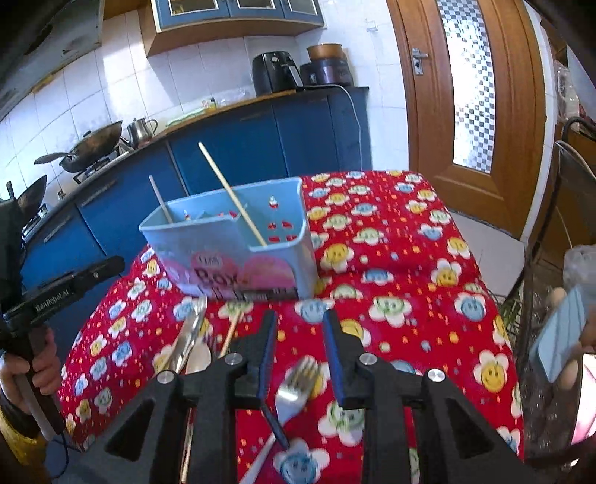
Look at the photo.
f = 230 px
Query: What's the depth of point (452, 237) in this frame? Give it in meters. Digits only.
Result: 0.255
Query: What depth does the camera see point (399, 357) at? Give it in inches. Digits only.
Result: 6.4
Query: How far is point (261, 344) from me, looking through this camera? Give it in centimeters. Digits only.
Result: 8.7
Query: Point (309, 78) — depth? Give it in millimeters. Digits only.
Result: 1083
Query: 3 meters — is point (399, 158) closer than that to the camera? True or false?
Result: True
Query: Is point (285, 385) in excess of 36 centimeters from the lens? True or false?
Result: False
